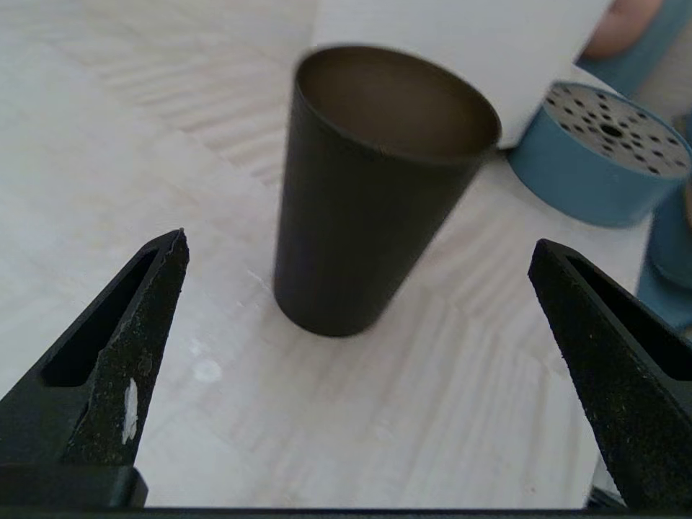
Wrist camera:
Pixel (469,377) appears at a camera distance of 24.9 centimetres.
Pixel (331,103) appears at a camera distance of 20.4 centimetres.
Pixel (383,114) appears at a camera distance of 21.1 centimetres.
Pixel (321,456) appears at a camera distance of 20.0 centimetres.
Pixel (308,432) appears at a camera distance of 20.6 centimetres.
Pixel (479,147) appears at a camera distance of 18.7 centimetres.
